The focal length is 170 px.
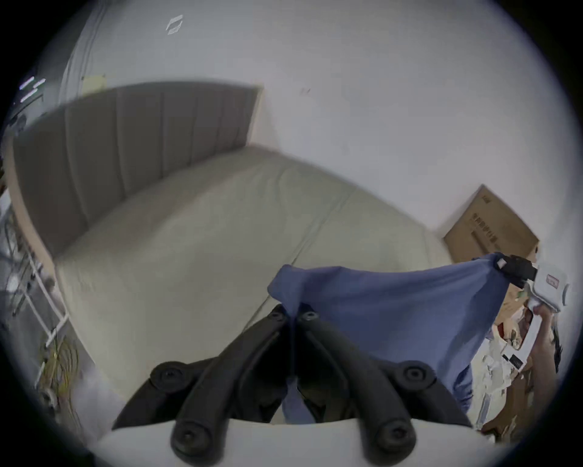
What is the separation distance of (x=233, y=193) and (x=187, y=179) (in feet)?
0.642

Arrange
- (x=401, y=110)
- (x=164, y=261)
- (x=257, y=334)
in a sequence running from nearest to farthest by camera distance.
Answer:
(x=257, y=334), (x=164, y=261), (x=401, y=110)

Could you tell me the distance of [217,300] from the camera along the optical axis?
0.292 metres

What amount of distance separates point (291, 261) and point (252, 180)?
1.277 feet

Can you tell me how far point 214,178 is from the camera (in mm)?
585

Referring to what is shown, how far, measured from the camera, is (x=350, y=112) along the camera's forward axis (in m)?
0.741

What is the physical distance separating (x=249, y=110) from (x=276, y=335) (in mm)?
1052

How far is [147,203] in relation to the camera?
0.398 meters

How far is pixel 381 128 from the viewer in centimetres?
73.4

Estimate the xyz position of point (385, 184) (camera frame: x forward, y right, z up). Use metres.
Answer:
(0.901, 0.557, 0.296)

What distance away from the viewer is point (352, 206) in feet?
2.377

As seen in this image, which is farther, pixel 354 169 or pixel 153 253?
pixel 354 169

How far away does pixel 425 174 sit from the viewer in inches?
30.42

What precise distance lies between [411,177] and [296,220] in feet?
2.609

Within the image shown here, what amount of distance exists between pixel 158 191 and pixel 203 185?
0.159m

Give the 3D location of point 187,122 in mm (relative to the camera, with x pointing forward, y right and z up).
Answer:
(473, -382, 413)

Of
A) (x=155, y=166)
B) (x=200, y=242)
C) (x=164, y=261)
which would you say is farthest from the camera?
(x=155, y=166)

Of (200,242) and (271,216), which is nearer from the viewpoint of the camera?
(200,242)

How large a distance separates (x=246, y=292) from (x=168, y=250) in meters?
0.207

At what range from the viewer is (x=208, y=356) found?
0.215 metres

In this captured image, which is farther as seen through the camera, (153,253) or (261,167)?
(261,167)

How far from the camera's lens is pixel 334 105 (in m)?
0.745

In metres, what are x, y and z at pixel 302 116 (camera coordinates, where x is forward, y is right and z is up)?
(0.836, 0.060, 0.666)
